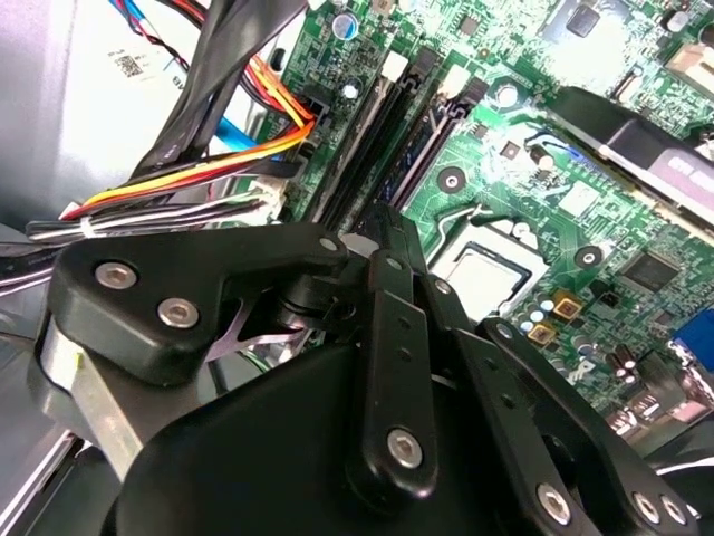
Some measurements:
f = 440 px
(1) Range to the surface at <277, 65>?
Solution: 16.8 cm.
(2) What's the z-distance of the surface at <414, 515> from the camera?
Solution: Estimated at 6.3 cm.
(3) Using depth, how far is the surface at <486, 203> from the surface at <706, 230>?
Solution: approx 8.5 cm
